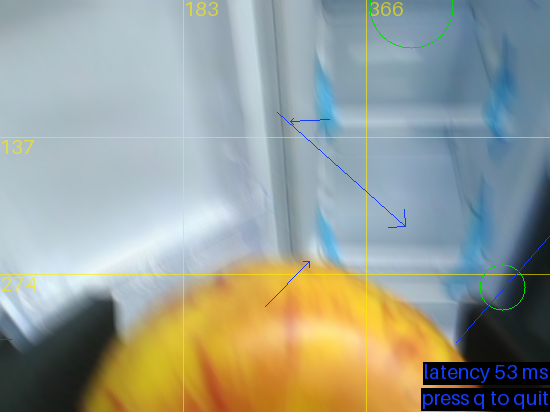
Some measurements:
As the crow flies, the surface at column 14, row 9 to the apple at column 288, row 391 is 45.5 cm.
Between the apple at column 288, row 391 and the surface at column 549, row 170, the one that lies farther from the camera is the surface at column 549, row 170.
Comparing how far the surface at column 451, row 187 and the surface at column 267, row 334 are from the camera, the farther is the surface at column 451, row 187.
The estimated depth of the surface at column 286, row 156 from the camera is 73.2 cm.
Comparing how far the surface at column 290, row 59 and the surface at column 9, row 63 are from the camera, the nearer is the surface at column 9, row 63.
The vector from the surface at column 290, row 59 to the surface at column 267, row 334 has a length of 60.0 cm.
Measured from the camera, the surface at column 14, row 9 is 45.4 cm away.
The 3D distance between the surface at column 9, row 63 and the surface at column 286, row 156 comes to 34.5 cm.
